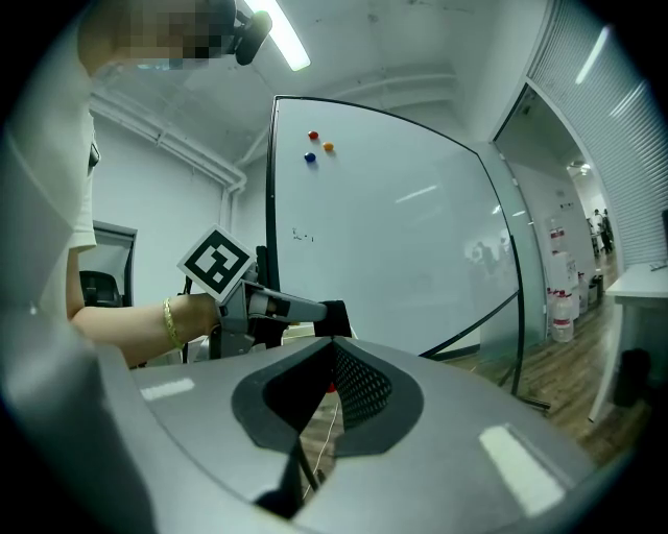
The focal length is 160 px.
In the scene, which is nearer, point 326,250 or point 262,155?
point 326,250

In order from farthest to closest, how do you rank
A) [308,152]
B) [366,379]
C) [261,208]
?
[261,208] > [308,152] > [366,379]

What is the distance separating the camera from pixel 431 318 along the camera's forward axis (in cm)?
37.7

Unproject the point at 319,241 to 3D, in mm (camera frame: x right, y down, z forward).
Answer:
(-35, -43, 334)

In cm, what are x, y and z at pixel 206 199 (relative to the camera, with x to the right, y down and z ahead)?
(-183.1, -87.3, 176.6)

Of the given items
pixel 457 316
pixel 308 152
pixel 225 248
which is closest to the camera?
pixel 225 248

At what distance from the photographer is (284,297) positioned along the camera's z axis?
7.18 inches

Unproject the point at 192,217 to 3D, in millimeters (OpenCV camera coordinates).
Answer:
(-1845, -568, 1572)

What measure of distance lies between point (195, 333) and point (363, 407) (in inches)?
8.00

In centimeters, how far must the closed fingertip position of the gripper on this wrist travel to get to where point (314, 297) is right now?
20.8

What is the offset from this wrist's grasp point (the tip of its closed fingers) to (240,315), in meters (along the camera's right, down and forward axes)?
(-0.093, 0.004, 0.039)

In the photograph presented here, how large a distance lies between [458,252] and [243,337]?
608 mm

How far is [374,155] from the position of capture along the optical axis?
425mm

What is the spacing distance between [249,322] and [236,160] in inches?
115.49

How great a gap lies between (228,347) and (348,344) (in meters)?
0.153

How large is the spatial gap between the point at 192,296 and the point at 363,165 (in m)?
0.481

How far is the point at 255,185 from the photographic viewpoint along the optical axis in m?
2.274

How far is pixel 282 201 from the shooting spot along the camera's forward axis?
0.328m

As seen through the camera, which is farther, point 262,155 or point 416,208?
point 262,155

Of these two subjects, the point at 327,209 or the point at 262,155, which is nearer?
the point at 327,209

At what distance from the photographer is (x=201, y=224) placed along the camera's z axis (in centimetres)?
169.9

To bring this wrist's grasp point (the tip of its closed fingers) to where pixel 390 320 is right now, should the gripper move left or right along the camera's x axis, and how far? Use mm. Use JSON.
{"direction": "right", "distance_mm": 135}

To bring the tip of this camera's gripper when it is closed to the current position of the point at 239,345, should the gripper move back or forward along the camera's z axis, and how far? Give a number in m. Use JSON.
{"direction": "forward", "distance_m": 0.051}

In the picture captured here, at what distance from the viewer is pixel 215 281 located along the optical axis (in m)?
0.136

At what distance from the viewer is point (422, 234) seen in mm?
417

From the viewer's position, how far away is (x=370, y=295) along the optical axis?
0.342 m

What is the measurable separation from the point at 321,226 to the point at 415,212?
0.944ft
